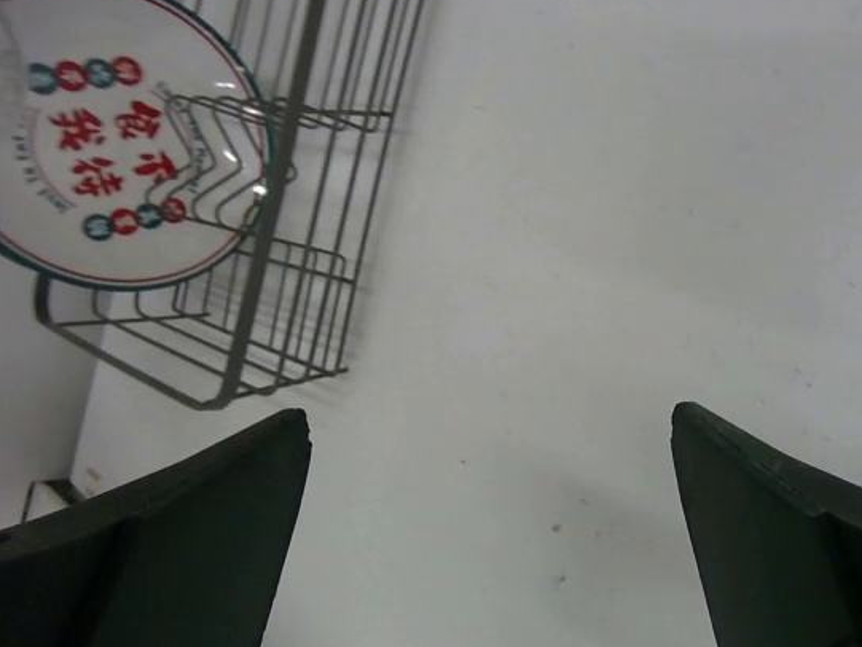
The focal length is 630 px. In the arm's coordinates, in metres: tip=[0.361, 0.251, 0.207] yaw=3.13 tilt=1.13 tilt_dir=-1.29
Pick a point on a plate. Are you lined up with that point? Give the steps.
Plate: at (131, 185)
Going straight down, the gripper lands at: (704, 429)
Offset right in the image ≈ -0.352 m
Offset up in the image ≈ 0.175 m
Image right, in the arm's axes = (cos(yaw), sin(yaw)) = (cos(3.13), sin(3.13)) = (-1.000, 0.012)
Image up, in the arm's axes = (-sin(yaw), cos(yaw)) = (-0.012, -1.000)
Move = offset right × image right + offset up × image up = -0.352 × (-1.000, 0.012) + 0.175 × (-0.012, -1.000) = (0.350, -0.179) m
Goal = tip + move = (0.361, 0.251) + (0.350, -0.179) = (0.711, 0.072) m
Length of the move = √(0.350² + (-0.179)²) = 0.393 m
Lined up (within 0.02 m)? 0.393 ≥ 0.02, so no
